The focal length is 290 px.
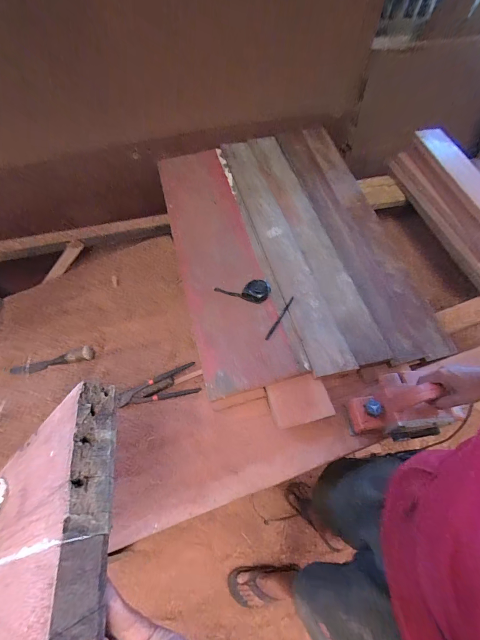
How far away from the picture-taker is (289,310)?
2.559 feet

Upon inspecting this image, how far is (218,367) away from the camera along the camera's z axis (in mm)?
738

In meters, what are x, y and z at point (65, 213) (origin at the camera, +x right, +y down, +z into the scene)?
(-0.762, -0.466, 1.271)

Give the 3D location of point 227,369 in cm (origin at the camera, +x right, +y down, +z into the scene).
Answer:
(-3.0, 12.6, 73.8)

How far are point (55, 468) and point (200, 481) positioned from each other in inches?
20.14

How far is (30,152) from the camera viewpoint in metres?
0.997

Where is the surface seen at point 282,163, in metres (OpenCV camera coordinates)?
(0.167, -0.624, 1.159)

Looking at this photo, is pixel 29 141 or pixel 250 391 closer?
pixel 250 391

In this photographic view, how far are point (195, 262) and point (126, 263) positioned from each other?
441 mm

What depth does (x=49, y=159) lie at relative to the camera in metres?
1.028

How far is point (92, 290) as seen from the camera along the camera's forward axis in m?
1.069

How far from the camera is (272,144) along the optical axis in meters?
1.198

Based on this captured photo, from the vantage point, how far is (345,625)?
516mm

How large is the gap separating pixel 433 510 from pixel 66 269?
4.383 ft

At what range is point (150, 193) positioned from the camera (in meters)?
1.173

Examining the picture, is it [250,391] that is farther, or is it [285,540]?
[285,540]

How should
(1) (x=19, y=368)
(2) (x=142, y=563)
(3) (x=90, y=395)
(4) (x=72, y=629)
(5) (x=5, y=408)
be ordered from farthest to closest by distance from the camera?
1. (2) (x=142, y=563)
2. (1) (x=19, y=368)
3. (5) (x=5, y=408)
4. (3) (x=90, y=395)
5. (4) (x=72, y=629)

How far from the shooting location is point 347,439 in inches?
28.00

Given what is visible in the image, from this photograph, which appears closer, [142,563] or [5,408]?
[5,408]

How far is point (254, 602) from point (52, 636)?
1275 millimetres

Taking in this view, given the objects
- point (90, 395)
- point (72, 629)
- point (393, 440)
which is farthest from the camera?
point (393, 440)

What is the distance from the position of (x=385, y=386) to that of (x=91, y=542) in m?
0.642

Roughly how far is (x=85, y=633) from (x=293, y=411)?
0.586 m
